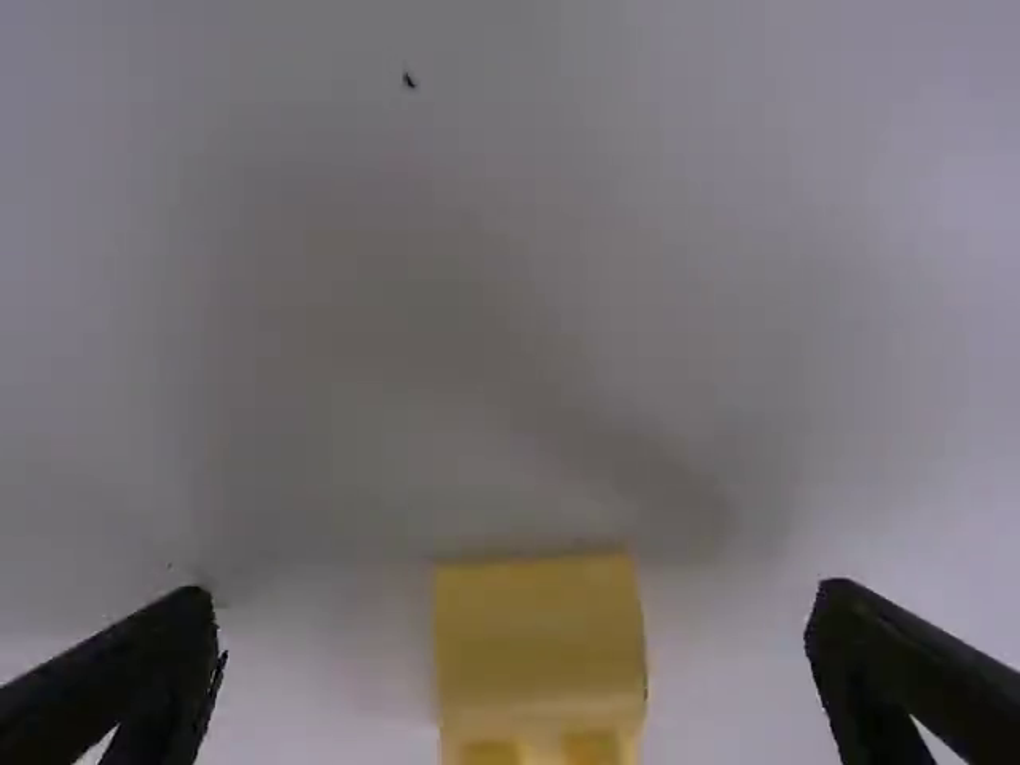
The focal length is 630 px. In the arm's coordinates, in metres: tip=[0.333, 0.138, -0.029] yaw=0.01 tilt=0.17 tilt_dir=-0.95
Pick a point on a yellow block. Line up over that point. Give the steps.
Yellow block: pixel (539, 638)
Spot straight below the gripper: (516, 619)
Gap right in the picture ~ 0.004 m
Gap up in the picture ~ -0.003 m
Picture right, in the arm's axes = (cos(yaw), sin(yaw)) = (cos(0.01), sin(0.01)) = (1.000, 0.010)
Picture up, in the arm's axes = (-sin(yaw), cos(yaw)) = (-0.010, 1.000)
Move = gap right * picture right + gap up * picture up = 0.004 * (1.000, 0.010) + (-0.003) * (-0.010, 1.000) = (0.004, -0.003) m
Goal = tip + move = (0.333, 0.138) + (0.004, -0.003) = (0.337, 0.135) m
Distance to move = sqrt(0.004**2 + (-0.003)**2) = 0.005 m
Lined up before the move (within 0.02 m)? 0.005 < 0.02, so yes
